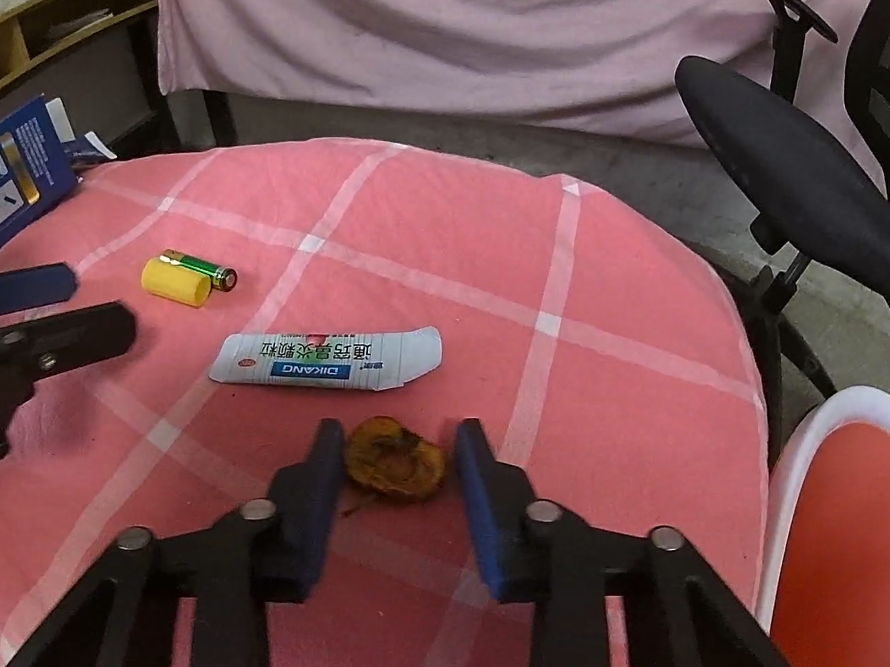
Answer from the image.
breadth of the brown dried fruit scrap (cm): 3.0
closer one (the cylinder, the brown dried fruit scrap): brown dried fruit scrap
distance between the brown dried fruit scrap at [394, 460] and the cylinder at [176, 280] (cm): 11.3
